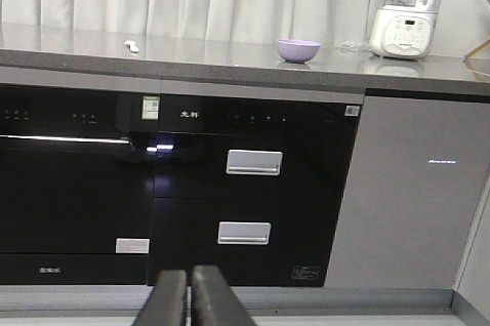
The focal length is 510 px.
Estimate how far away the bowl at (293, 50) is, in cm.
144.9
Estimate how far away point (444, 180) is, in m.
1.577
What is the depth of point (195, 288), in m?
0.108
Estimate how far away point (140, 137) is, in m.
1.410
